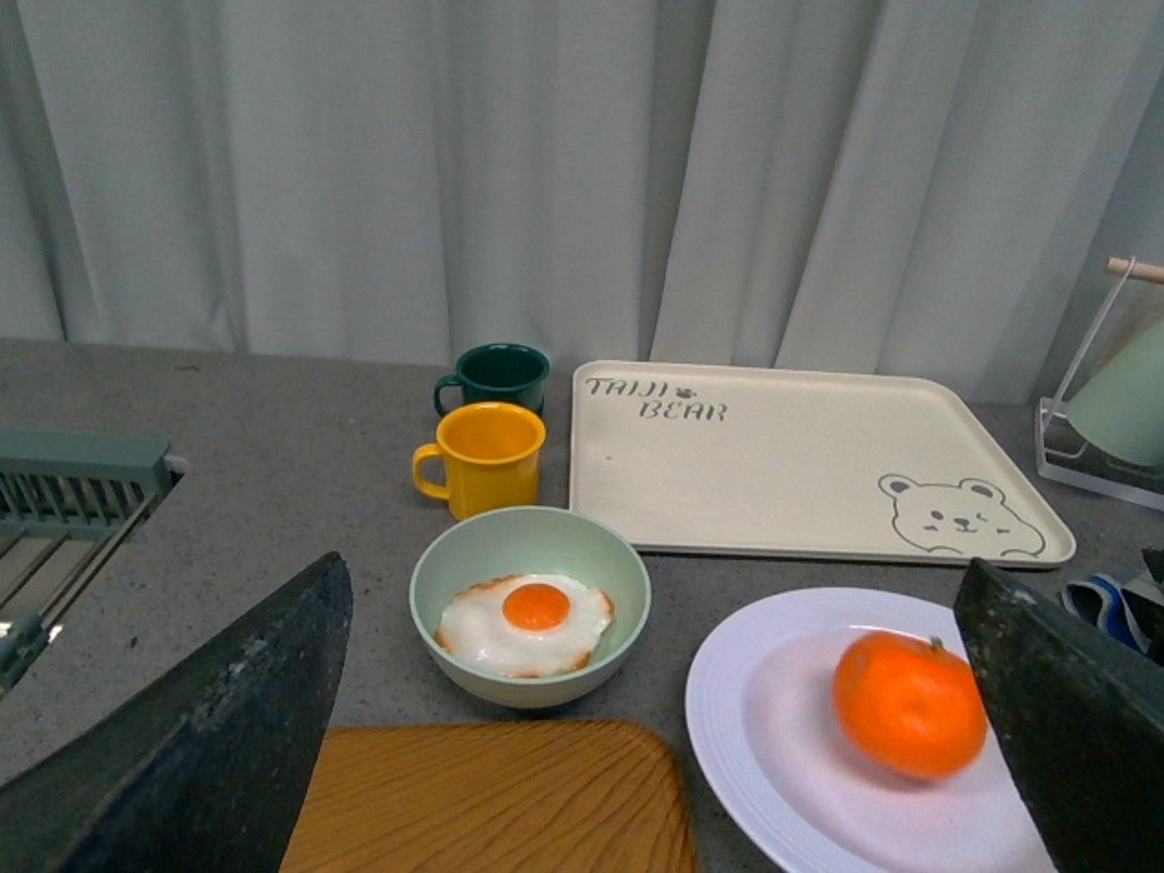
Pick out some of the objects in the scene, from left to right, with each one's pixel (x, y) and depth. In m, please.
green dish rack: [68, 501]; 0.602 m
yellow mug: [490, 451]; 0.544 m
dark green mug: [515, 373]; 0.620 m
fried egg: [519, 626]; 0.421 m
light green bowl: [526, 539]; 0.465 m
wooden cutting board: [537, 795]; 0.347 m
cream bear tray: [672, 457]; 0.617 m
white plate: [766, 739]; 0.374 m
orange persimmon: [913, 706]; 0.348 m

